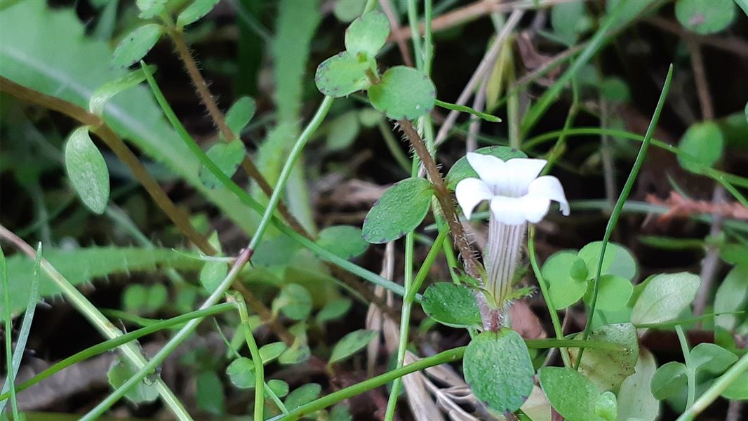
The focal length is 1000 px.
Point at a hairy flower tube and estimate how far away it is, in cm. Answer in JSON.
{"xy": [507, 211], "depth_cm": 8.2}
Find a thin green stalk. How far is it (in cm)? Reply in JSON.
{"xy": [622, 199], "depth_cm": 10.0}
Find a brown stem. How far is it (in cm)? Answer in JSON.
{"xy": [225, 128], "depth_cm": 11.6}
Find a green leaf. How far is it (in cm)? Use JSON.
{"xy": [88, 170], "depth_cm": 10.6}
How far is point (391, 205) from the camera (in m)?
0.096
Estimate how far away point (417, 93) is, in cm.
9.2
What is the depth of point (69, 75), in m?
0.155
